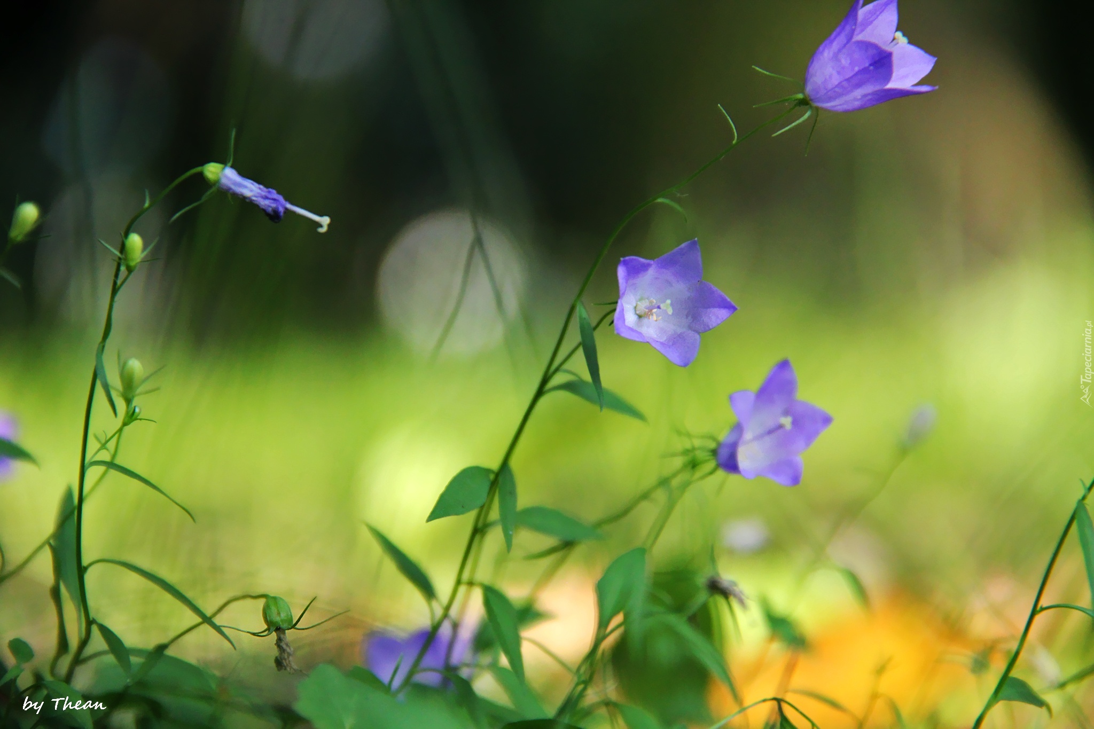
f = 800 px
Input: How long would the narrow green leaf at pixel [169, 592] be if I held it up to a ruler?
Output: Best guess, 0.034m.
